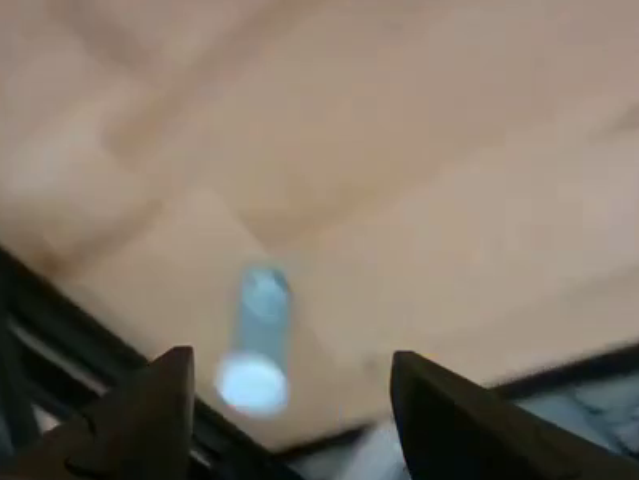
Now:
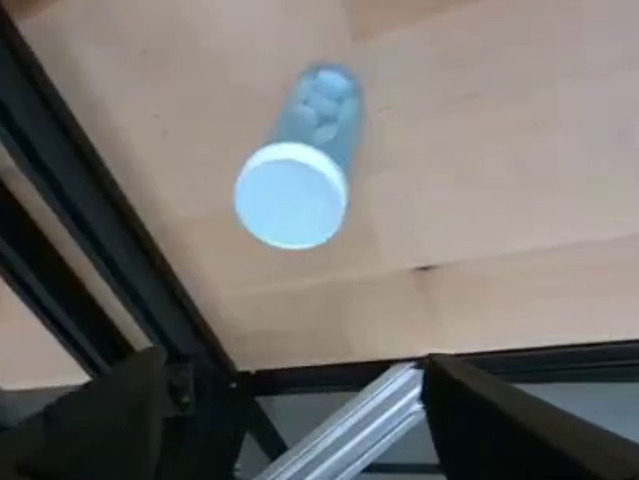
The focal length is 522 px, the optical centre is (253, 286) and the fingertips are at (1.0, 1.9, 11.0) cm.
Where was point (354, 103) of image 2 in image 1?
[280, 291]
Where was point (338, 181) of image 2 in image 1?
[275, 376]
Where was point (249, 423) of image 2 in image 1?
out of view
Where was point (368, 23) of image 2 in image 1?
[268, 240]
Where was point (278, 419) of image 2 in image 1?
[305, 473]
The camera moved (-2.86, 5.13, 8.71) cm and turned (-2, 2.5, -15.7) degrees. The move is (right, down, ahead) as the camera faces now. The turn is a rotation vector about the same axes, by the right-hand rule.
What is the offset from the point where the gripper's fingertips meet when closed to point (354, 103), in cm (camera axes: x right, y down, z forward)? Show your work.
Match in image 1: (280, 291)
Lens distortion: small
Corrected for the turn = (280, 291) rotated by (2, -2.5, 15.7) degrees = (258, 277)
Shift in y = 277 − 103 = 174 px
Pixels from centre = 277 − 286 = -9 px
Depth = (focal length × move down − pixels from centre × move ahead) / shift = (522 × 5.13 − (-9) × 8.71) / 174 = (2677.86 − (-78.39)) / 174 = 2756.25 / 174 = 15.8 cm
Right of the camera = (x − centre x) × depth / focal length = (354 − 253) × 15.8 / 522 = 3.1 cm
Down from the camera = (y − centre y) × depth / focal length = (103 − 286) × 15.8 / 522 = -5.5 cm
Offset = (right, down, depth) − fingertips = (3.1, -5.5, 15.8) − (1.0, 1.9, 11.0) = (2.1, -7.4, 4.8) cm
Would closing now pinch that exact spot? no
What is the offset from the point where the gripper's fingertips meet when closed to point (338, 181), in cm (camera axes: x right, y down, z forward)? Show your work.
Match in image 1: (275, 376)
Lens distortion: small
Corrected for the turn = (275, 376) rotated by (2, -2.5, 15.7) degrees = (230, 357)
Shift in y = 357 − 181 = 176 px
Pixels from centre = 357 − 286 = 71 px
Depth = (focal length × move down − pixels from centre × move ahead) / shift = (522 × 5.13 − 71 × 8.71) / 176 = (2677.86 − 618.41) / 176 = 2059.45 / 176 = 11.7 cm
Right of the camera = (x − centre x) × depth / focal length = (338 − 253) × 11.7 / 522 = 1.9 cm
Down from the camera = (y − centre y) × depth / focal length = (181 − 286) × 11.7 / 522 = -2.4 cm
Offset = (right, down, depth) − fingertips = (1.9, -2.4, 11.7) − (1.0, 1.9, 11.0) = (0.9, -4.3, 0.7) cm
Would closing now pinch that exact spot? no
